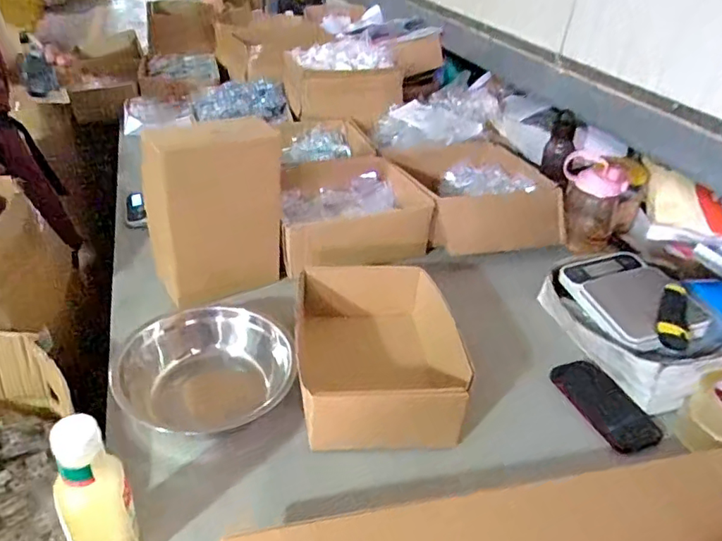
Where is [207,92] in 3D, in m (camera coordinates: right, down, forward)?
(-0.450, -0.522, 1.563)

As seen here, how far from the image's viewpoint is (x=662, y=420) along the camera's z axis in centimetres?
80.2

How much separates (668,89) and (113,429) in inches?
46.85

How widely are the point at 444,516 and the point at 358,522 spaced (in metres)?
0.10

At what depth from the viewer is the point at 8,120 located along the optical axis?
135.0cm

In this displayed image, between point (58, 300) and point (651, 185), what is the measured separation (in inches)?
54.30

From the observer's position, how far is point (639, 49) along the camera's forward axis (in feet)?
3.83

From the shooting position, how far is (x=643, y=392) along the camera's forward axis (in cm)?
82.2

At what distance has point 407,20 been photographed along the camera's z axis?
6.179 feet

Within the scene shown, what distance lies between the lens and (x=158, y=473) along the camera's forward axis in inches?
26.80

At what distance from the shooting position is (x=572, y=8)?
130.4cm

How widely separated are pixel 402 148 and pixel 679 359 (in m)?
0.87

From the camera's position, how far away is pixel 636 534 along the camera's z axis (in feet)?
2.06

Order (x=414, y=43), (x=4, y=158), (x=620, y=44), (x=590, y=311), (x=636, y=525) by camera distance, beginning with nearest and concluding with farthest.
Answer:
(x=636, y=525) → (x=590, y=311) → (x=620, y=44) → (x=4, y=158) → (x=414, y=43)

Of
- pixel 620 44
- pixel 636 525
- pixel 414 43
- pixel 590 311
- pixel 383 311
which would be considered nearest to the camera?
pixel 636 525

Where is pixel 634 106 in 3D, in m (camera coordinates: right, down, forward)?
(0.555, -0.335, 1.132)

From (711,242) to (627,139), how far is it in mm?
303

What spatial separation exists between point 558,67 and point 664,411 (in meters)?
0.85

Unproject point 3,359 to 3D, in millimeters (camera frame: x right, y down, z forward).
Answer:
(-549, 137, 801)

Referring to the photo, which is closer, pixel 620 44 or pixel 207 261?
pixel 207 261

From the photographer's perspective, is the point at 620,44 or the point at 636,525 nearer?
the point at 636,525

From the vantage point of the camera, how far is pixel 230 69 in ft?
6.26
